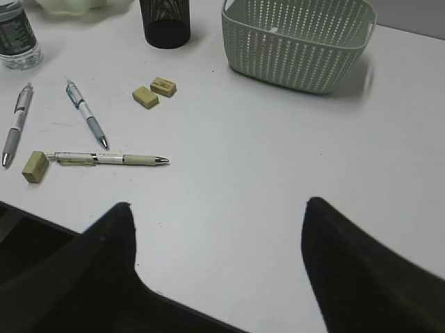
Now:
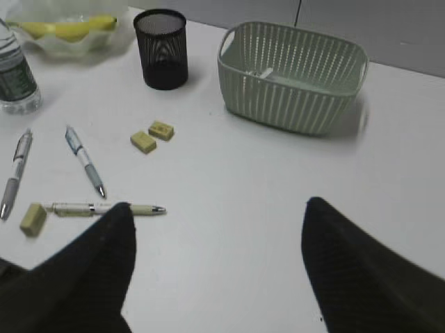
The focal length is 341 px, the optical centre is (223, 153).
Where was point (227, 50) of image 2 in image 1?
[232, 6]
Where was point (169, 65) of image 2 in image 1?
[171, 21]
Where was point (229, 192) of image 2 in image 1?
[232, 146]
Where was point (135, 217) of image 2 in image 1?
[138, 168]
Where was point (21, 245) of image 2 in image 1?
[24, 189]
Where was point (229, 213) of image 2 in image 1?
[231, 165]
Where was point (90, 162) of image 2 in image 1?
[91, 115]
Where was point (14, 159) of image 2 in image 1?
[15, 111]
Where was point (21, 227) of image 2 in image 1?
[24, 173]
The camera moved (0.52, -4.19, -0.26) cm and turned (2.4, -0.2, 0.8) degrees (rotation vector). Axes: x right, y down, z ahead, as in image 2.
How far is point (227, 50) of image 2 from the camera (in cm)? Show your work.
Same point in image 1: (232, 6)
Lens distortion: small
With the camera's turn undone = (232, 6) rotated by (-2.4, 0.2, -0.8) degrees = (231, 23)
Parallax in y = 23 - 50 = -27 px
Pixels from centre = 23 - 153 = -130 px
Depth = (focal length · move down - pixels from centre · move ahead) / parallax = (341 · (-4.19) - (-130) · (-0.26)) / (-27) = (-1428.79 - 33.8) / (-27) = -1462.59 / (-27) = 54.2 cm
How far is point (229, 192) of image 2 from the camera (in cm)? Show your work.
Same point in image 1: (232, 146)
Lens distortion: small
With the camera's turn undone = (232, 146) rotated by (-2.4, 0.2, -0.8) degrees = (233, 160)
Parallax in y = 160 - 192 = -32 px
Pixels from centre = 160 - 153 = 7 px
Depth = (focal length · move down - pixels from centre · move ahead) / parallax = (341 · (-4.19) - 7 · (-0.26)) / (-32) = (-1428.79 - (-1.82)) / (-32) = -1426.97 / (-32) = 44.6 cm
